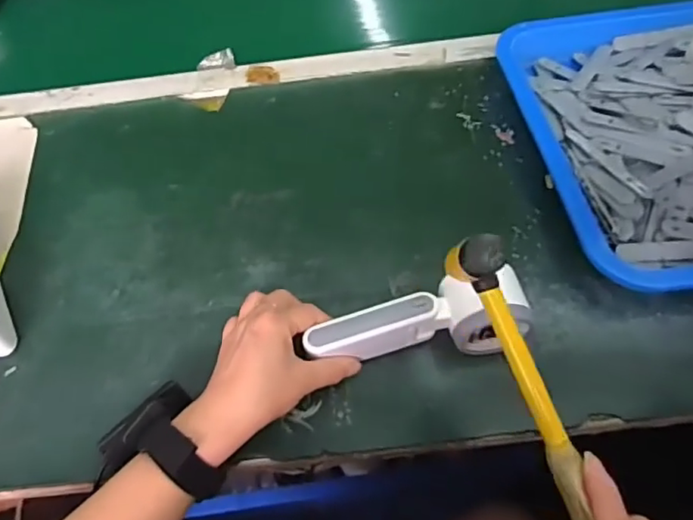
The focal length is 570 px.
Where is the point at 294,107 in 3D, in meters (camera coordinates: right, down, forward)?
(-0.057, -0.164, 0.616)

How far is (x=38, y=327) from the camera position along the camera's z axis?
0.465m

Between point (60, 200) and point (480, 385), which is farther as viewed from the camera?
point (60, 200)

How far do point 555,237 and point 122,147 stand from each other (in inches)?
16.92

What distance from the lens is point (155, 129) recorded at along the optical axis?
59.8 centimetres

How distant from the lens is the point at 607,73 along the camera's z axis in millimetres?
607

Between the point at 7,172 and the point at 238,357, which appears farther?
the point at 7,172

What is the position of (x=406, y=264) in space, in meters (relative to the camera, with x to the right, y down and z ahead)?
(0.050, 0.004, 0.505)

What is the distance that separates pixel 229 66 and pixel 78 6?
0.437 meters

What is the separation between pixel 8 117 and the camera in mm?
597

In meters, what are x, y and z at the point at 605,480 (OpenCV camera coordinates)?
(0.140, 0.120, 0.335)

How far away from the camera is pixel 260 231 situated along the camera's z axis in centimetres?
52.0

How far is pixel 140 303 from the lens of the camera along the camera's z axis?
0.484 metres

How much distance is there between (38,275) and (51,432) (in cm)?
15.2

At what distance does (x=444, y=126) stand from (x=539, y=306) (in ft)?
0.704

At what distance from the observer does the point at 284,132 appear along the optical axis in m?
0.595

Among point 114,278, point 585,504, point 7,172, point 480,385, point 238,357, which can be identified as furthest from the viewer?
point 7,172

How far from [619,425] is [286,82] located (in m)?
0.456

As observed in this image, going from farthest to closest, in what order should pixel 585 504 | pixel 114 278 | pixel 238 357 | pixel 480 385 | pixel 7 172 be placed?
pixel 7 172
pixel 114 278
pixel 480 385
pixel 238 357
pixel 585 504

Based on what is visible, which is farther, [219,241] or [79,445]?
[219,241]

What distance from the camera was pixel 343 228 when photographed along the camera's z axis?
0.526m

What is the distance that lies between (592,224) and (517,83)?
175mm

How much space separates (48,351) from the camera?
0.453 m
